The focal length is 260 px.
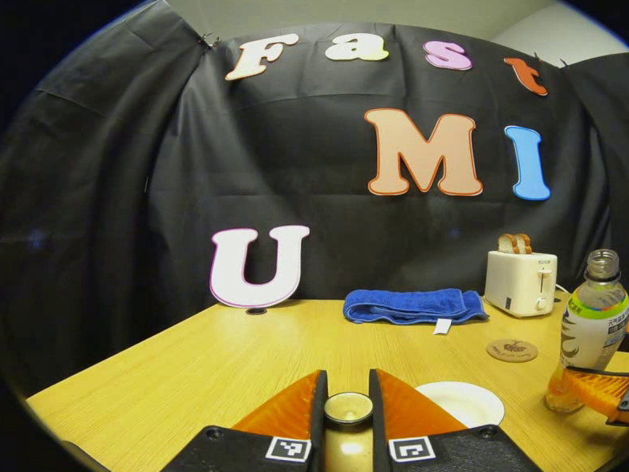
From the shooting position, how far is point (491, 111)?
65.7cm

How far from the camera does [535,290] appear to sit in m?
0.42

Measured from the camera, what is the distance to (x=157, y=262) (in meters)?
0.74

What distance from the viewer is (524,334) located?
35.1 cm

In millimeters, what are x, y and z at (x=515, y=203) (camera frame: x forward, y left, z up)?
(668, -667, 145)

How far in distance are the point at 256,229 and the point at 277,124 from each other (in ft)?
1.39

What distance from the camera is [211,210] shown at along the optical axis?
84.4 cm

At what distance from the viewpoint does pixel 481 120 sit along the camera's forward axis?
66.7 cm

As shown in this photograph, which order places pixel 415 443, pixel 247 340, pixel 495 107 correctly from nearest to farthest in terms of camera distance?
1. pixel 415 443
2. pixel 247 340
3. pixel 495 107

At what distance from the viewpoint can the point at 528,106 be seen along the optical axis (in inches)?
24.31

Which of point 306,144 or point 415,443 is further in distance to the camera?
point 306,144

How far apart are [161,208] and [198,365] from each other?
64.5 centimetres

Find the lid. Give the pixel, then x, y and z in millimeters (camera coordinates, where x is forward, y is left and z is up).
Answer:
(349, 408), at (90, -13, -88)

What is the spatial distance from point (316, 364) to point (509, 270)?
20.75 inches

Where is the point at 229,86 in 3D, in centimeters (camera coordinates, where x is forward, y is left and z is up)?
(85.6, 37.7, 70.5)

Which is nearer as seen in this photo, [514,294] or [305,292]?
[514,294]

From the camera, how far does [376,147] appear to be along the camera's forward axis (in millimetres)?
736

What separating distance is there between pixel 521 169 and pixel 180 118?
126.5 cm
